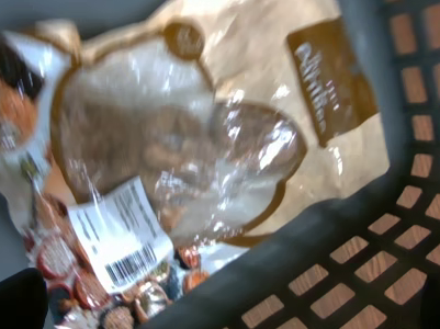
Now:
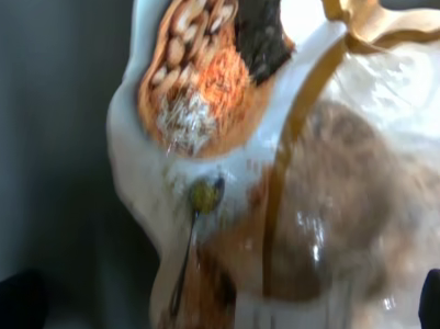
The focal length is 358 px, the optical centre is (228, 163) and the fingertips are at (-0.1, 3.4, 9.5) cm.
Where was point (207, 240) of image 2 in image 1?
[43, 188]
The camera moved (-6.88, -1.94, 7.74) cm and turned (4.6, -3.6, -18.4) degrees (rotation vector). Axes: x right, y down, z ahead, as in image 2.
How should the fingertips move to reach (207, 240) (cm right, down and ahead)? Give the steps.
Match in image 1: (43, 188)
Lens distortion: small
Corrected for the turn = (43, 188) rotated by (-4.6, 3.6, 18.4) degrees = (67, 161)
Parallax in x = 67 - 207 = -140 px
Pixels from centre = 67 - 228 = -161 px
Depth = (focal length * move right - pixels from centre * move ahead) / parallax = (358 * (-6.88) - (-161) * 7.74) / (-140) = (-2463.04 - (-1246.14)) / (-140) = -1216.9 / (-140) = 8.7 cm
Right of the camera = (x - centre x) * depth / focal length = (207 - 228) * 8.7 / 358 = -0.5 cm
Down from the camera = (y - centre y) * depth / focal length = (240 - 163) * 8.7 / 358 = 1.9 cm
Offset = (right, down, depth) - fingertips = (-0.5, 1.9, 8.7) - (-0.1, 3.4, 9.5) = (-0.4, -1.5, -0.8) cm
Would the fingertips close on that exact spot? maybe
